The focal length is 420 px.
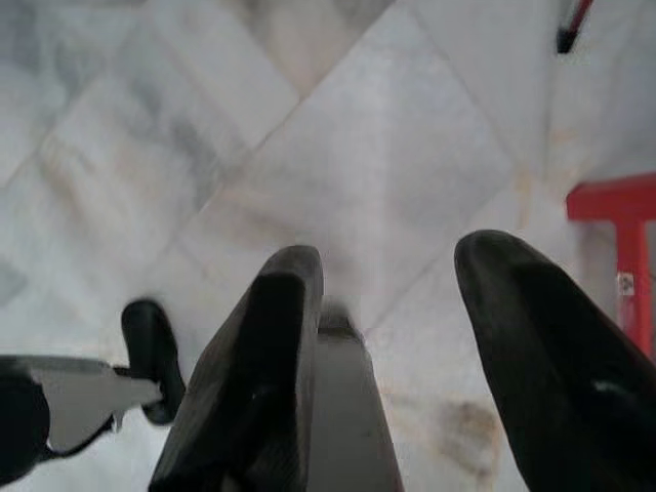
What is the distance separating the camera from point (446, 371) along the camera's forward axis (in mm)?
637

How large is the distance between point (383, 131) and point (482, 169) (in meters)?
0.17

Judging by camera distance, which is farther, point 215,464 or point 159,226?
point 159,226

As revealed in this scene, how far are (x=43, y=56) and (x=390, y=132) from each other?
1.901 ft

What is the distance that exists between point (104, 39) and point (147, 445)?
0.66 m

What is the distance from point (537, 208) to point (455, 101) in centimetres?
21.1

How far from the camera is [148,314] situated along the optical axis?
62.5 centimetres

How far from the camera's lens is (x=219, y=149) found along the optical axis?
25.83 inches

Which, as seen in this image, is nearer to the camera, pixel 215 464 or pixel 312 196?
pixel 215 464

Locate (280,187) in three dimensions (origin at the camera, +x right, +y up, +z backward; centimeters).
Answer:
(-7.2, 8.4, -65.1)

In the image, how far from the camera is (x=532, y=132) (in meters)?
0.65

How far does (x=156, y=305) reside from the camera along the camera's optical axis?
0.64 metres

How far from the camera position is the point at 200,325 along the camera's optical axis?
2.121ft

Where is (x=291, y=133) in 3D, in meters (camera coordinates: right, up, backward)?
(-0.055, 0.169, -0.654)

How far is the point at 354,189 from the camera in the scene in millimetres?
649

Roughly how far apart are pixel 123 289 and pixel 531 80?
726mm

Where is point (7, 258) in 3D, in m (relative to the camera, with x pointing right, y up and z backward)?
(-0.514, -0.030, -0.664)

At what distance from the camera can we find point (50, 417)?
0.37 m

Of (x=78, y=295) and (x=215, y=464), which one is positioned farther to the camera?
(x=78, y=295)

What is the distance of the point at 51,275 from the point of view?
0.66 metres

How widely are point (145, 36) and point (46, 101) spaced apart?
193 mm
